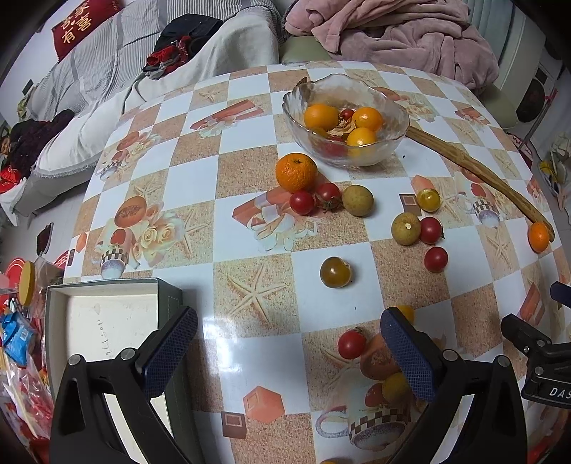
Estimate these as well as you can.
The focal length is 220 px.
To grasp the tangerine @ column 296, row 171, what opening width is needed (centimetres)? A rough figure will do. Approximately 4 cm.
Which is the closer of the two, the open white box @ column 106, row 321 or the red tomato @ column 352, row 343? The red tomato.
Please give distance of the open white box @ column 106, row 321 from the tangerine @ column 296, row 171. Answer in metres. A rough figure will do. Approximately 0.24 m.
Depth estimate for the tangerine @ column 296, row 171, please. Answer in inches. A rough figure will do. Approximately 7 in.
